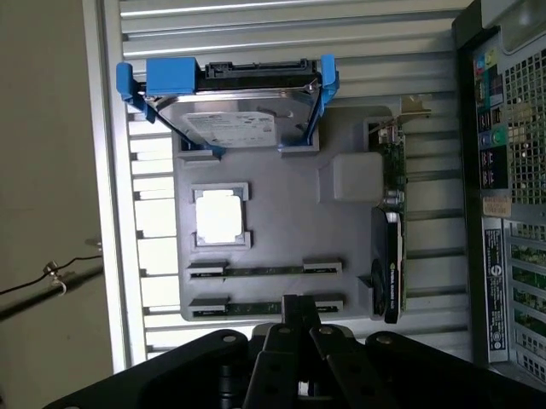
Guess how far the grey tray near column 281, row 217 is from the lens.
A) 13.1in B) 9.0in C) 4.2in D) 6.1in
A
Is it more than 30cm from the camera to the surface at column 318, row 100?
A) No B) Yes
A
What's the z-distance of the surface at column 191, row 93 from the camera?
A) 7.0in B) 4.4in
A
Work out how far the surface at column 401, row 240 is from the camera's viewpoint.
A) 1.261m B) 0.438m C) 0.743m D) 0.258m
D
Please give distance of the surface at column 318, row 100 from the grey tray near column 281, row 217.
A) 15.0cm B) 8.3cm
A
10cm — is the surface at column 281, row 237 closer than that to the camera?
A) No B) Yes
A
